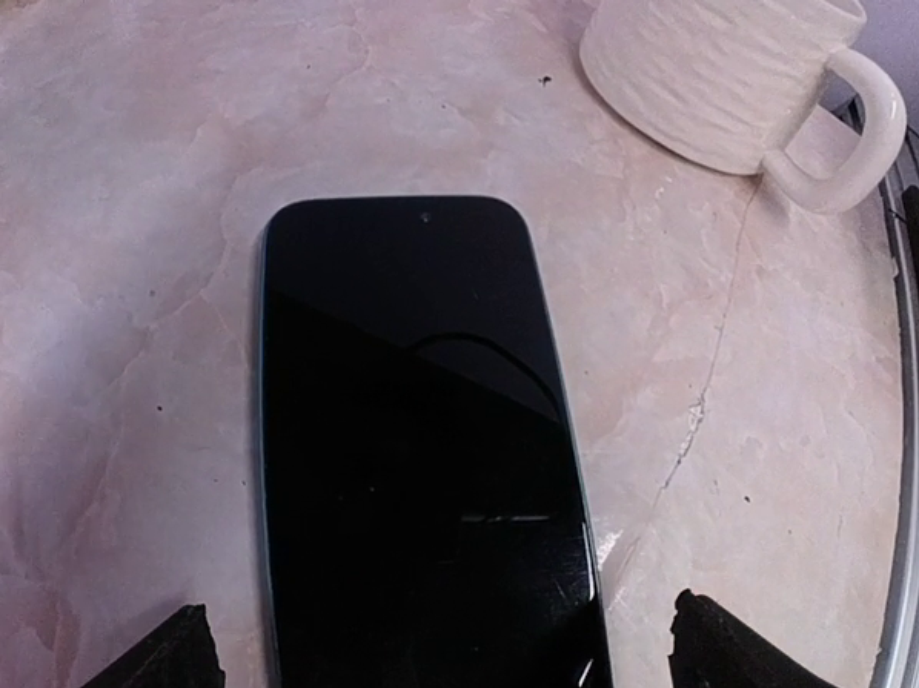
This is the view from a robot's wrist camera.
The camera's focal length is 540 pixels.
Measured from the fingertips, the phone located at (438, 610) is 1.3 centimetres away.
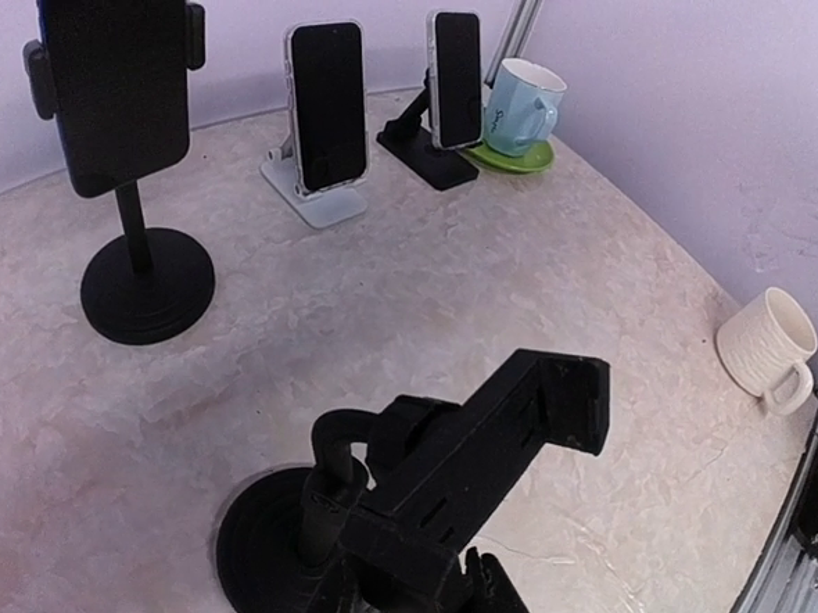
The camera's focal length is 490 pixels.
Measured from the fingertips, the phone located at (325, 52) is 38.6 centimetres away.
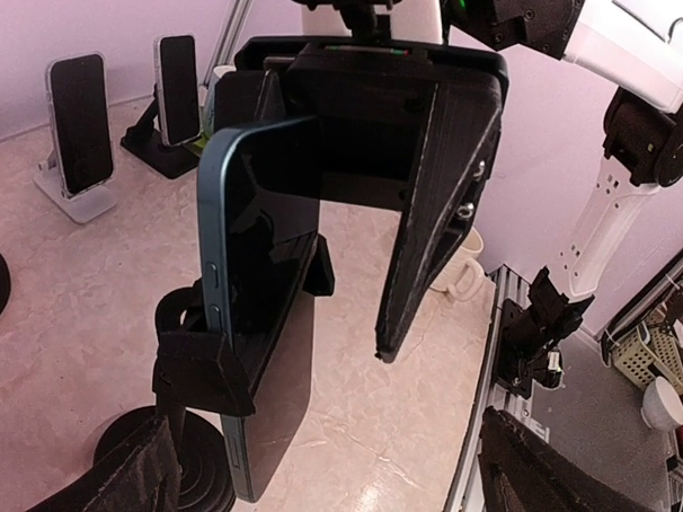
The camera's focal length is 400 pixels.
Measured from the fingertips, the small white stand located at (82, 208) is 42.7 centimetres away.
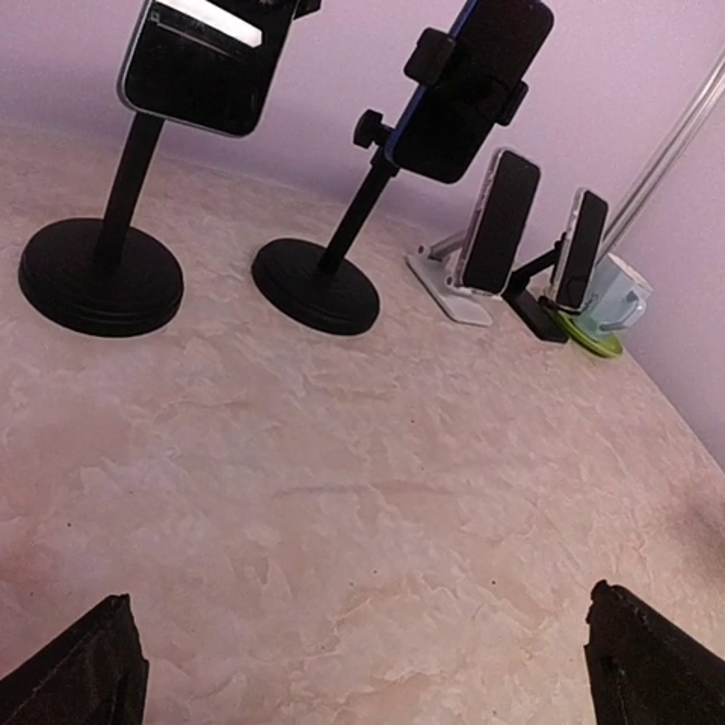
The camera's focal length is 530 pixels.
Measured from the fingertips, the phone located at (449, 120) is 30.9 centimetres away.
